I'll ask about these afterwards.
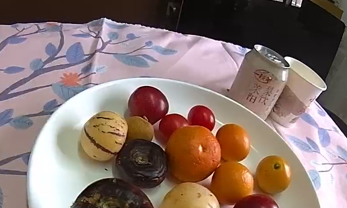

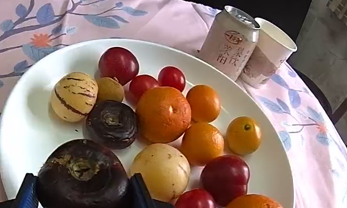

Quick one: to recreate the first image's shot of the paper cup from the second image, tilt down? No
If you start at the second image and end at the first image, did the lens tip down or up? Up
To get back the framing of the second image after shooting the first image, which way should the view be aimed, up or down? Down
